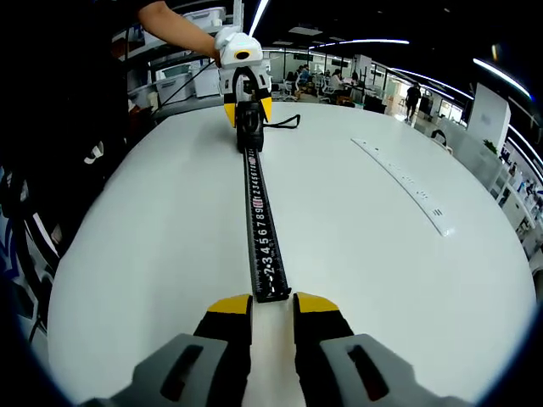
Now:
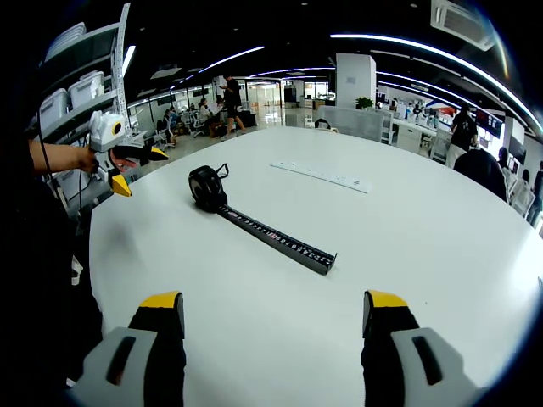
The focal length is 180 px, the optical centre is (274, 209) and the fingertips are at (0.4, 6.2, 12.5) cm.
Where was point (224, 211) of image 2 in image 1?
[248, 154]
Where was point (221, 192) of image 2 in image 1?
[257, 134]
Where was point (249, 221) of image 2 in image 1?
[257, 175]
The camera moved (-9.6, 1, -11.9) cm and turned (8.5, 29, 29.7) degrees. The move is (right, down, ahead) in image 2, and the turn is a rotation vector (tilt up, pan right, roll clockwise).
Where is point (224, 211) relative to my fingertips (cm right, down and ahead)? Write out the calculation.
Match in image 1: (248, 154)
Lens distortion: small
Without the rotation = (248, 154) rotated by (-8.5, -29, -29.7) degrees = (119, 223)
Disparity in x = 119 - 224 = -105 px
Pixels from centre = 119 - 274 = -155 px
Depth = (focal length * move right - pixels from centre * move ahead) / disparity = (180 * (-9.6) - (-155) * (-11.9)) / (-105) = (-1728 - 1844.5) / (-105) = -3572.5 / (-105) = 34.0 cm
Right of the camera ~ -9.7 cm
Down from the camera ~ 0.5 cm
From the fingertips = (right, down, depth) - fingertips = (-9.7, 0.5, 34.0) - (0.4, 6.2, 12.5) = (-10.1, -5.7, 21.5) cm
If I closed now, would that point be between the fingertips? no
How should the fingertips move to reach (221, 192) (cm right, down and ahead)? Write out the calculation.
Match in image 1: (257, 134)
Lens distortion: small
Without the rotation = (257, 134) rotated by (-8.5, -29, -29.7) degrees = (120, 197)
Disparity in x = 120 - 221 = -101 px
Pixels from centre = 120 - 274 = -154 px
Depth = (focal length * move right - pixels from centre * move ahead) / disparity = (180 * (-9.6) - (-154) * (-11.9)) / (-101) = (-1728 - 1832.6) / (-101) = -3560.6 / (-101) = 35.3 cm
Right of the camera ~ -10.8 cm
Down from the camera ~ -3.3 cm
From the fingertips = (right, down, depth) - fingertips = (-10.8, -3.3, 35.3) - (0.4, 6.2, 12.5) = (-11.2, -9.5, 22.8) cm
If I closed now, would that point be between the fingertips? no
